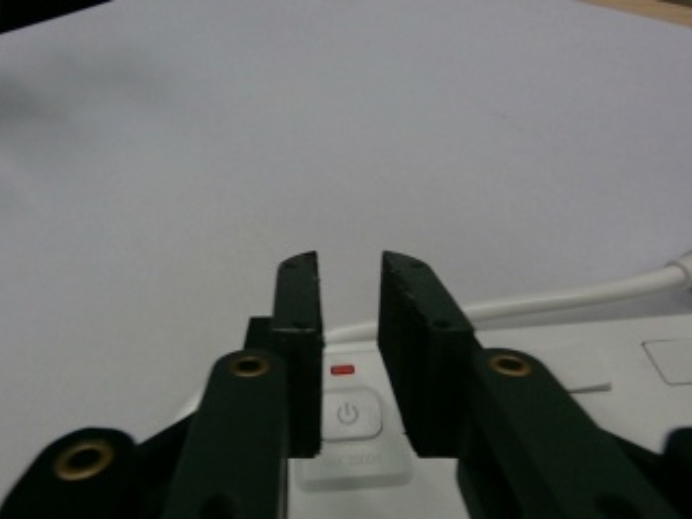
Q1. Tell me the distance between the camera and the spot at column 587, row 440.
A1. 58 millimetres

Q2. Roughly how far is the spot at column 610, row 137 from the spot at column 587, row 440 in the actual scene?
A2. 241 millimetres

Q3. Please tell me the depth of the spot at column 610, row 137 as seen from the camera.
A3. 255 millimetres

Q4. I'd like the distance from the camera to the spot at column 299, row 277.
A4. 91 millimetres

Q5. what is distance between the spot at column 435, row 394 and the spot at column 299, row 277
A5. 33 millimetres

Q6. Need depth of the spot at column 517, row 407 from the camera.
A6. 63 millimetres

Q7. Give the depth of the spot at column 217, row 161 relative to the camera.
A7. 252 millimetres

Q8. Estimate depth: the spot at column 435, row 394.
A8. 78 millimetres

